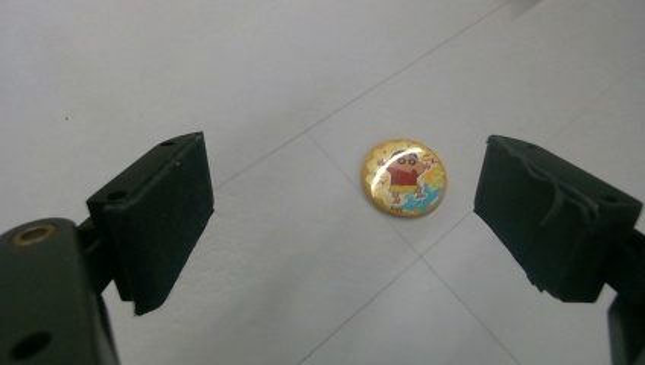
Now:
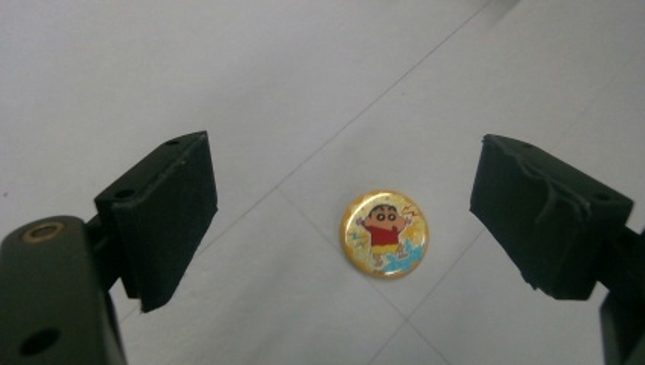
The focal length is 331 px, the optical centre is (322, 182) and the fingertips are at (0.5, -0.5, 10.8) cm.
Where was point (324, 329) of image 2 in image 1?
[339, 256]
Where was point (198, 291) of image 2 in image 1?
[223, 212]
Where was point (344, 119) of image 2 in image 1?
[373, 81]
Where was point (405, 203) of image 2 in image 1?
[425, 151]
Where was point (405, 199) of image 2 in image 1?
[425, 149]
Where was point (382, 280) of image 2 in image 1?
[399, 218]
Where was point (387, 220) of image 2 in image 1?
[408, 164]
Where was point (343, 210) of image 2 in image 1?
[365, 153]
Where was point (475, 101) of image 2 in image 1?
[497, 76]
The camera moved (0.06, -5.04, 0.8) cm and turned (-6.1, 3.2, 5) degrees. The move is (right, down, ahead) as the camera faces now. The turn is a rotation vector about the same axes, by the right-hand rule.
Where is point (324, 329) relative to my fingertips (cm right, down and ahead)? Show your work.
Match in image 1: (339, 256)
Lens distortion: small
Without the rotation = (339, 256) rotated by (6.1, -3.2, -5) degrees = (325, 219)
Disparity in y = 219 - 329 = -110 px
Pixels from centre = 219 - 182 = 37 px
Depth = (focal length * move down - pixels from centre * move ahead) / disparity = (331 * (-5.04) - 37 * 0.8) / (-110) = (-1668.24 - 29.6) / (-110) = -1697.84 / (-110) = 15.4 cm
Right of the camera = (x - centre x) * depth / focal length = (324 - 322) * 15.4 / 331 = 0.1 cm
Down from the camera = (y - centre y) * depth / focal length = (329 - 182) * 15.4 / 331 = 6.8 cm
From the fingertips = (right, down, depth) - fingertips = (0.1, 6.8, 15.4) - (0.5, -0.5, 10.8) = (-0.4, 7.3, 4.6) cm
Would closing now pinch that exact spot? no
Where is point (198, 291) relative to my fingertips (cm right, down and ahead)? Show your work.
Match in image 1: (223, 212)
Lens distortion: small
Without the rotation = (223, 212) rotated by (6.1, -3.2, -5) degrees = (205, 186)
Disparity in y = 186 - 291 = -105 px
Pixels from centre = 186 - 182 = 4 px
Depth = (focal length * move down - pixels from centre * move ahead) / disparity = (331 * (-5.04) - 4 * 0.8) / (-105) = (-1668.24 - 3.2) / (-105) = -1671.44 / (-105) = 15.9 cm
Right of the camera = (x - centre x) * depth / focal length = (198 - 322) * 15.9 / 331 = -6.0 cm
Down from the camera = (y - centre y) * depth / focal length = (291 - 182) * 15.9 / 331 = 5.2 cm
From the fingertips = (right, down, depth) - fingertips = (-6.0, 5.2, 15.9) - (0.5, -0.5, 10.8) = (-6.5, 5.7, 5.1) cm
Would closing now pinch that exact spot? no
